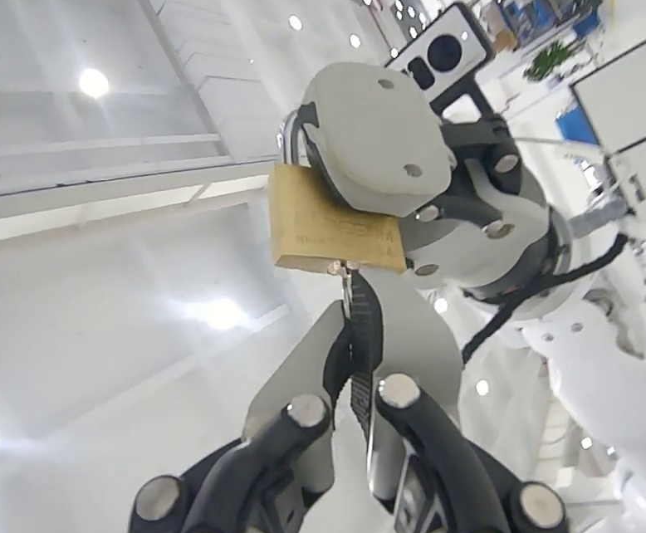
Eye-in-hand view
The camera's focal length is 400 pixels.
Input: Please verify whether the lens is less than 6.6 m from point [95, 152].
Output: Yes
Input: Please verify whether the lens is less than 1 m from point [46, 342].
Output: No
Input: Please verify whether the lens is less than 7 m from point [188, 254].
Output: Yes
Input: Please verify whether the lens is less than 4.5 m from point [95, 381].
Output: Yes
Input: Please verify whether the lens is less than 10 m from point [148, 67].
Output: Yes
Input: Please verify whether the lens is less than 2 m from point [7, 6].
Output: No
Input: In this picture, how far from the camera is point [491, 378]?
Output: About 5.23 m
